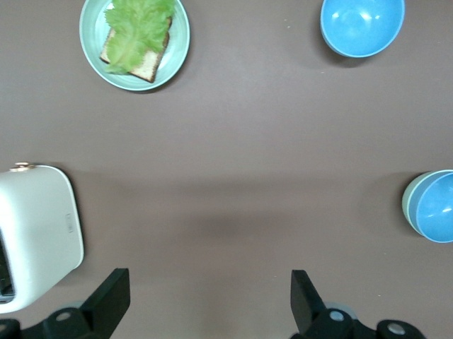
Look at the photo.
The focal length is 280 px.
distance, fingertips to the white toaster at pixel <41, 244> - 43.7 cm.
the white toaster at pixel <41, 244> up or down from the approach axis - Down.
